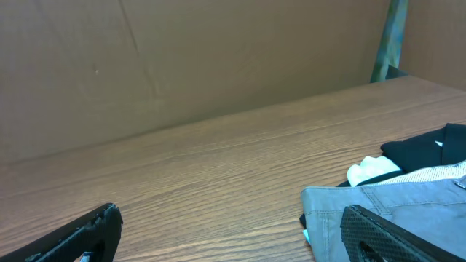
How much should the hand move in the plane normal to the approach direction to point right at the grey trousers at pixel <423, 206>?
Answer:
Right by 20.7 cm and down by 10.9 cm.
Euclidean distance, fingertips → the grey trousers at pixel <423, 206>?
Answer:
About 26.5 cm.
